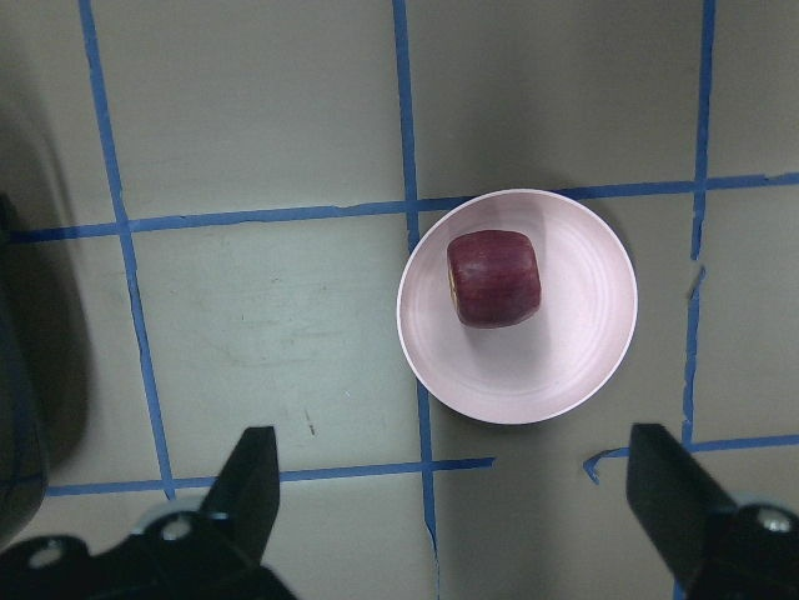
Looking at this image, would you say the dark red apple at (495,284) sits to the right of the gripper?
(A) Yes
(B) No
(A)
fingertips short of the dark red apple at (495,284) after moving the gripper 10 cm forward?
(A) Yes
(B) No
(A)
gripper moves left: farther from the wide pink plate at (528,371)?
(A) Yes
(B) No
(A)
Is a 20 cm forward movement of the gripper going to overshoot the wide pink plate at (528,371) with the fingertips?
(A) Yes
(B) No
(B)
